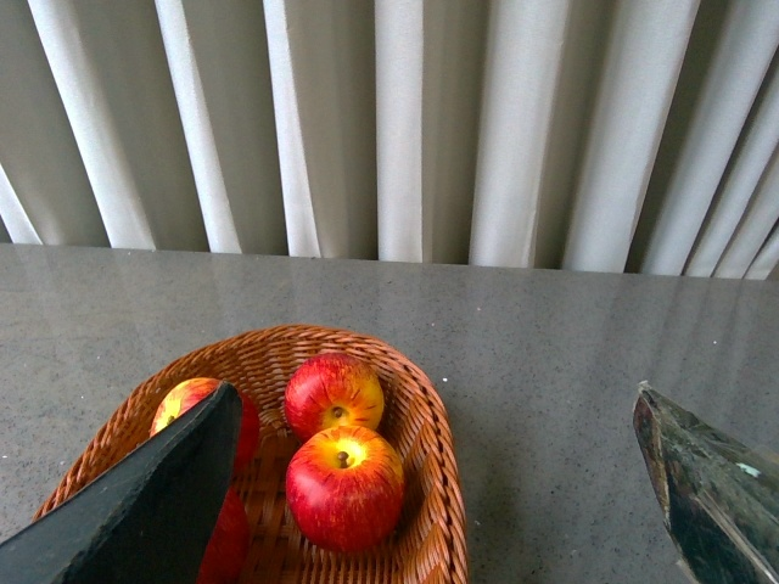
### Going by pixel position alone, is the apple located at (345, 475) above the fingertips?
No.

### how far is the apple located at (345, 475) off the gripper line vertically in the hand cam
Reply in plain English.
Move 0.152 m down.

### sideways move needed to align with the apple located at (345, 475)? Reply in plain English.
0.033 m to the left or so.

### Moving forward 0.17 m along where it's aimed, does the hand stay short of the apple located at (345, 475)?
No.

